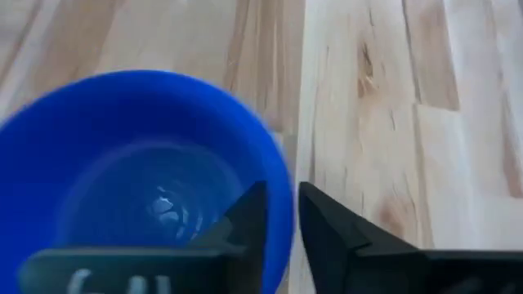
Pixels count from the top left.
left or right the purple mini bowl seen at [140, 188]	left
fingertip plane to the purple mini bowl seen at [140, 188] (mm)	14
